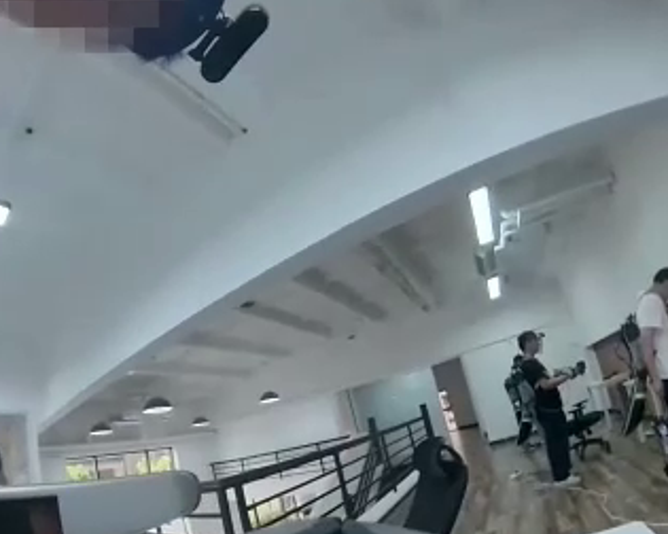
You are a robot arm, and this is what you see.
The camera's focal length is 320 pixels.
**Question:** From the camera's point of view, is the surface at (83, 329) or the surface at (484, 401) farther away? Reply in plain English.
**Answer:** I'd go with the surface at (484, 401).

**Question:** How far is the surface at (94, 259) from where the picture was taken? Reply in plain English.
**Answer:** It's about 296 centimetres away.

**Question:** Distance of the surface at (599, 115) relative to the surface at (83, 329)? Reply in plain English.
**Answer:** I get 444 centimetres.

